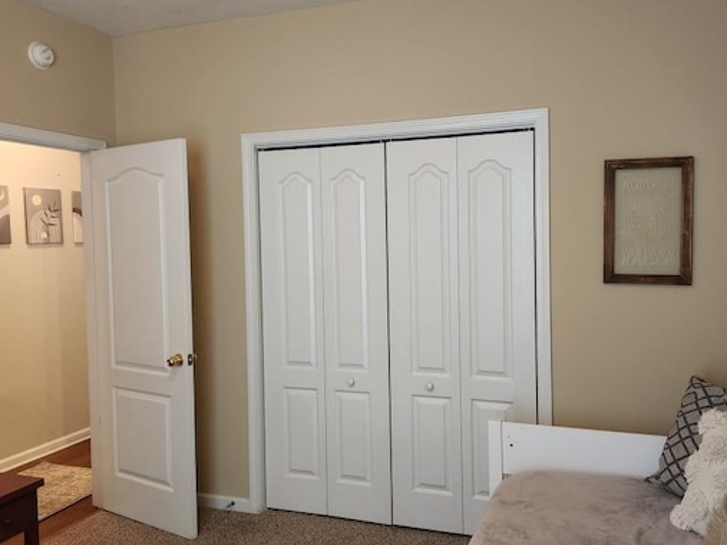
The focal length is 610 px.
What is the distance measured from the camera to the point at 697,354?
249 cm

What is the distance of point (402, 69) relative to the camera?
288 cm

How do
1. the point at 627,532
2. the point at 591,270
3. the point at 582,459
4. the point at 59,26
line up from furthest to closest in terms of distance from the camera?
the point at 59,26
the point at 591,270
the point at 582,459
the point at 627,532

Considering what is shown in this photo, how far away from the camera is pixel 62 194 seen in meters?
4.56

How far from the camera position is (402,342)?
9.88ft

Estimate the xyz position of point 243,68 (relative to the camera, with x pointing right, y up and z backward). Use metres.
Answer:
(-0.63, 1.07, -3.18)

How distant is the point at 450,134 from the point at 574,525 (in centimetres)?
176

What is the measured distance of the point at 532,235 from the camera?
8.93 ft

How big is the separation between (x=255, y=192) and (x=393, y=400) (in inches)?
50.6

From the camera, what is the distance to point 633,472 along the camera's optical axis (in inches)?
85.3

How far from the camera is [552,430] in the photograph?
2.26 metres

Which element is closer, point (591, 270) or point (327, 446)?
point (591, 270)

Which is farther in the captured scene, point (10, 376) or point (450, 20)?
point (10, 376)

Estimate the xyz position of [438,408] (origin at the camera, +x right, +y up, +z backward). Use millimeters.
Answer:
(365, -658, -2974)

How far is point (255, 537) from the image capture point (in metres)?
3.05

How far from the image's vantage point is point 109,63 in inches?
135

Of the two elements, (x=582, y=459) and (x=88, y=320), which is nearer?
(x=582, y=459)

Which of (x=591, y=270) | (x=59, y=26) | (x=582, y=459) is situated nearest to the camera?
(x=582, y=459)

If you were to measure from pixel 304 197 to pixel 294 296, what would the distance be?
519 millimetres

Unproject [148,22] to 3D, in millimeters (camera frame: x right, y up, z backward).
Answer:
(-1130, 1319, -3217)

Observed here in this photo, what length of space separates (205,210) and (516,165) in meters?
1.66

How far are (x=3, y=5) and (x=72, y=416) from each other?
294 centimetres

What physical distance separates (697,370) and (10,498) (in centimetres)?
274
